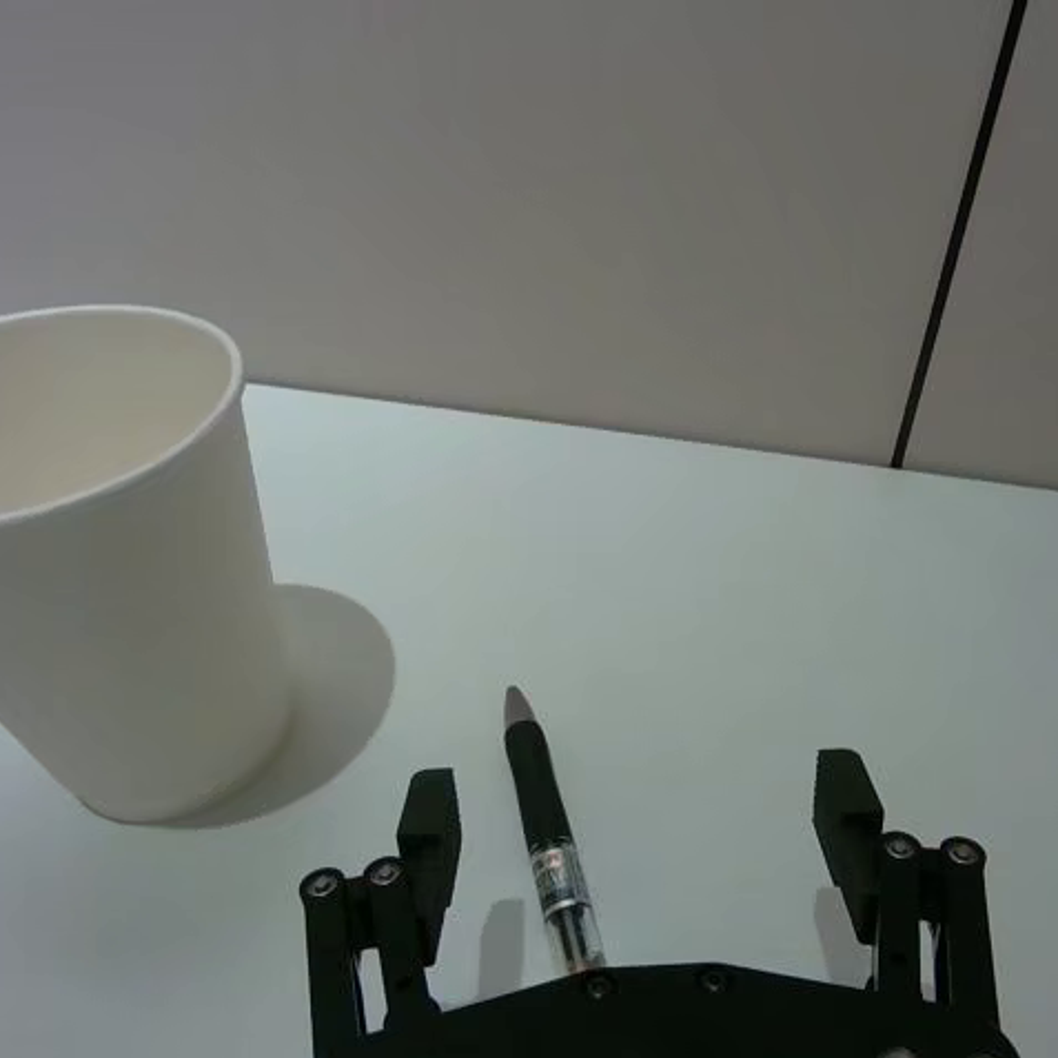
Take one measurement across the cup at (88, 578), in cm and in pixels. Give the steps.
Actual size ~ 13.6 cm
Opposite edges: (48, 309), (125, 820)
Apparent size = sqrt((125 - 48)**2 + (820 - 309)**2) = 517 px
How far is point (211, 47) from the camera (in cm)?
30.9
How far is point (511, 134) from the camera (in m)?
0.304
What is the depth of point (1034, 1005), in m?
0.205
